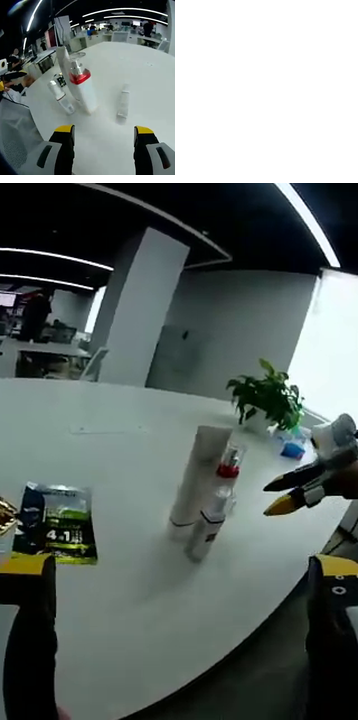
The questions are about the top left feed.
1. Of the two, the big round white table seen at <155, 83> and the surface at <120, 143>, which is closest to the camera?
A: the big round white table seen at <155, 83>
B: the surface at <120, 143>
B: the surface at <120, 143>
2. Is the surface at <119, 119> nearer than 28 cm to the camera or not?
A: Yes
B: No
A: Yes
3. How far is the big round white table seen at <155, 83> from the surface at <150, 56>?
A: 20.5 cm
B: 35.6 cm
B: 35.6 cm
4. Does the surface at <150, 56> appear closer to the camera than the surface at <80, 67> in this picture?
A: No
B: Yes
A: No
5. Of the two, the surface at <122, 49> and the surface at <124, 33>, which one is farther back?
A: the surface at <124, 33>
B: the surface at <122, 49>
A: the surface at <124, 33>
